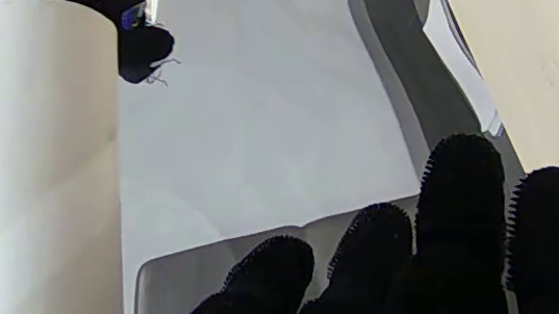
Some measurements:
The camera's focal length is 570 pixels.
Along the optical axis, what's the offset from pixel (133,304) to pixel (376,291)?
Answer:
-0.438m.
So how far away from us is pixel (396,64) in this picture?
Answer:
0.699m.
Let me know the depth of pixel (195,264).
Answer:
0.554m.
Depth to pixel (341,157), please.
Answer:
0.616m.
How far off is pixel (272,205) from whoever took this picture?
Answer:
0.586m.
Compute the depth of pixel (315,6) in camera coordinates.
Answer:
0.765m.
